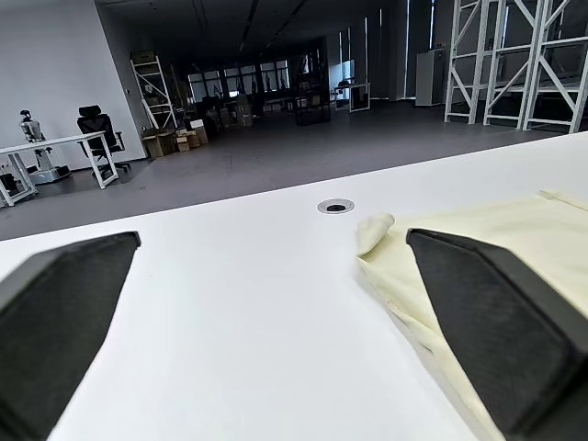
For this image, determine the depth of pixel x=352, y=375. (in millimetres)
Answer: That's 200 mm.
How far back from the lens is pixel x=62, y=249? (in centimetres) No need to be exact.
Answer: Somewhere near 6 cm.
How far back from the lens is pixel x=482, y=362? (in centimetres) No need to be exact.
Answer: Roughly 6 cm.
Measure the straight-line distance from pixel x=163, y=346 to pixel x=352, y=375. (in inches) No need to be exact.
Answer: I'd say 6 in.
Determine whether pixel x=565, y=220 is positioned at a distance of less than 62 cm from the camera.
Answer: Yes
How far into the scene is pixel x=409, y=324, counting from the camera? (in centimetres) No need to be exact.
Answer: Roughly 23 cm from the viewpoint.
